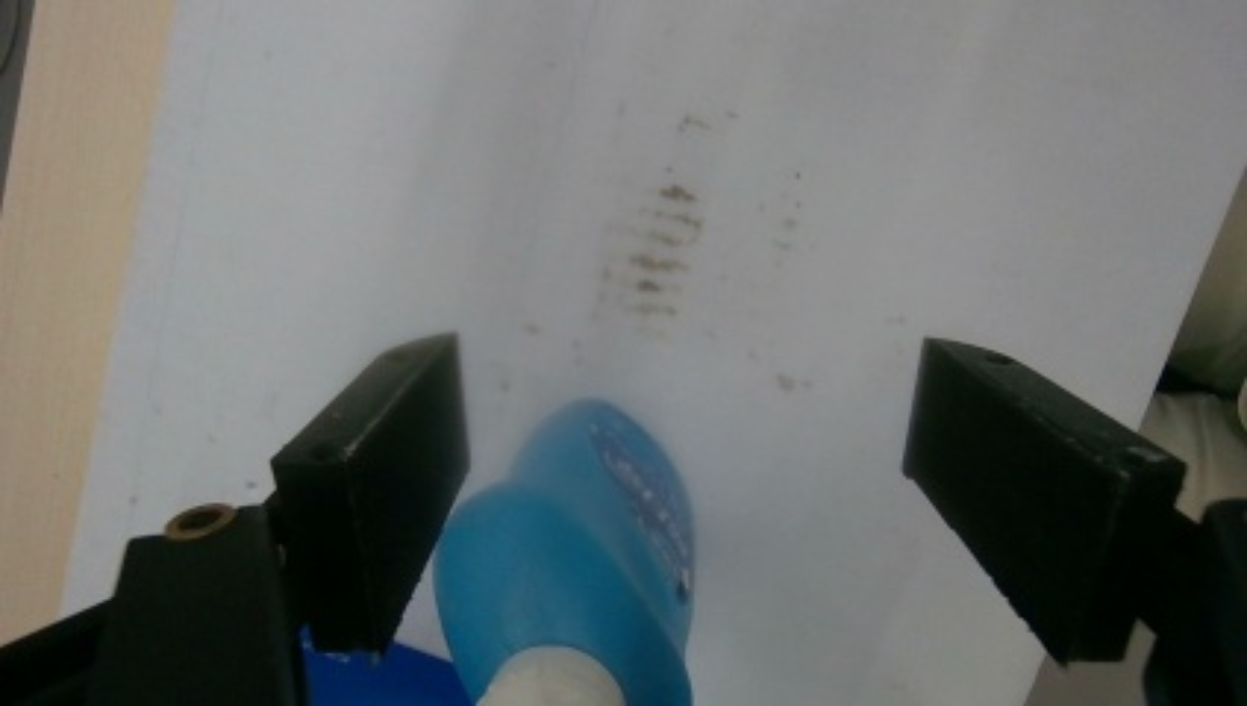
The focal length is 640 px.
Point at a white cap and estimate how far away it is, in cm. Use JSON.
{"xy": [548, 675], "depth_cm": 13.5}
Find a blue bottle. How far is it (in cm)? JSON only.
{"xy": [566, 551], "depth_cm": 16.1}
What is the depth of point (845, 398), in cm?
30.3
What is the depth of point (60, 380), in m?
0.35
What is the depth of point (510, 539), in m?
0.16
